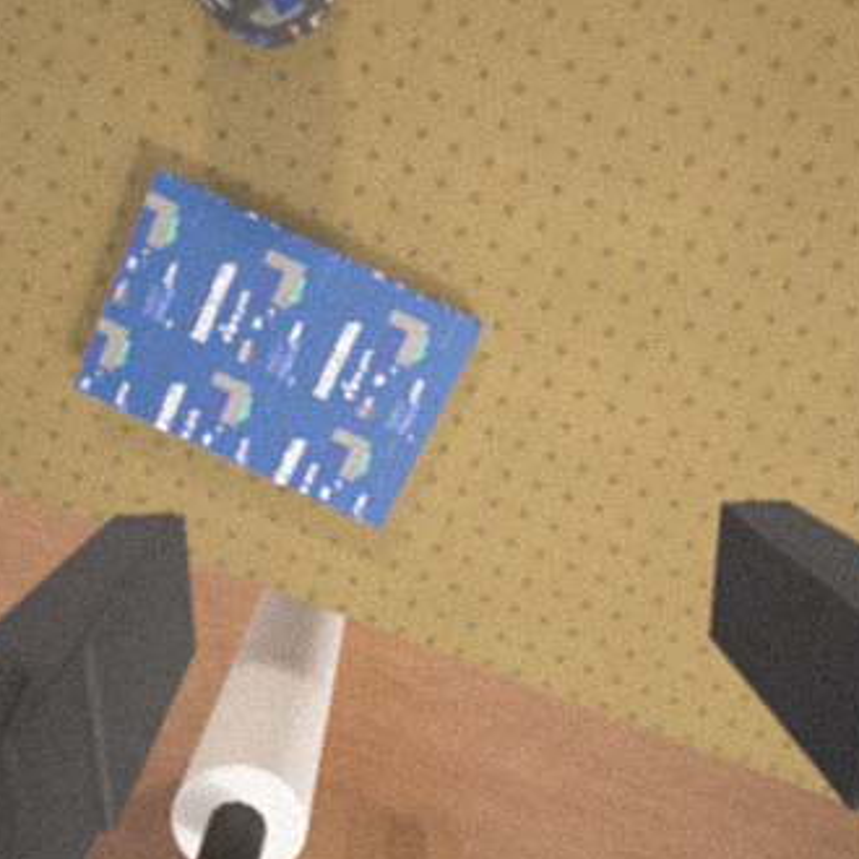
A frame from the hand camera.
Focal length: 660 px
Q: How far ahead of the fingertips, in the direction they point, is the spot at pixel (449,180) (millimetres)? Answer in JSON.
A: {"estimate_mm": 293}
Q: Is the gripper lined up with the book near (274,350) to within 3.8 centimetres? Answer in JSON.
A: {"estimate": false}
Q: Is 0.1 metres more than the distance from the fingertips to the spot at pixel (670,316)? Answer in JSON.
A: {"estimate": false}
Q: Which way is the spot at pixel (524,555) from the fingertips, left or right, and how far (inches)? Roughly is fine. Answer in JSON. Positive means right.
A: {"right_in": 3}
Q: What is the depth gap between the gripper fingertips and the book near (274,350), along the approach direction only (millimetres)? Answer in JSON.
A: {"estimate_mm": 271}
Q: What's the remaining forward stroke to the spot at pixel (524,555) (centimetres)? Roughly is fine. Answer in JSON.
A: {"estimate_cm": 29}
